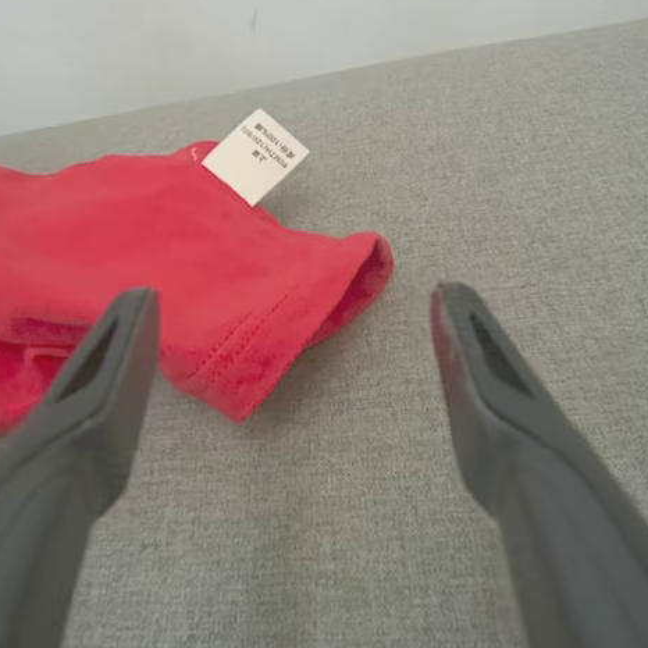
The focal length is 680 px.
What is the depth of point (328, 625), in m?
0.152
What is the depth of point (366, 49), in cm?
57.7
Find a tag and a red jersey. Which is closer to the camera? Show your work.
Tag: at (256, 156), depth ≈ 24.7 cm
Red jersey: at (13, 266), depth ≈ 21.5 cm
Comparison: 21.5 < 24.7
Closer to the camera: red jersey
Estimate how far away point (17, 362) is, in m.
0.212
